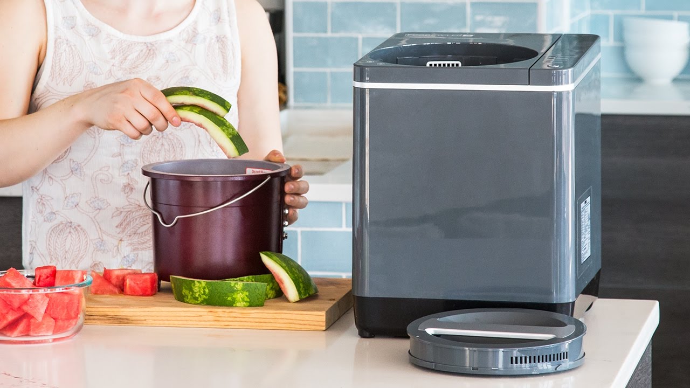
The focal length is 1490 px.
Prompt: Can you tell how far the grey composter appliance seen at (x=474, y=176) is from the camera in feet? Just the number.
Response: 6.3

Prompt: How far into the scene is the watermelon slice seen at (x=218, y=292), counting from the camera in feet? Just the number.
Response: 6.6

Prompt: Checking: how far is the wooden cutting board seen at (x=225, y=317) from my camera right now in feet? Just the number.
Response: 6.6

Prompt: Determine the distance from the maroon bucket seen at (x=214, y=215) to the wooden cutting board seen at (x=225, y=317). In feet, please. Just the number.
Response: 0.5

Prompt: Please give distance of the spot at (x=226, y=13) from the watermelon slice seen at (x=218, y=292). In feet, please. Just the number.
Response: 2.8

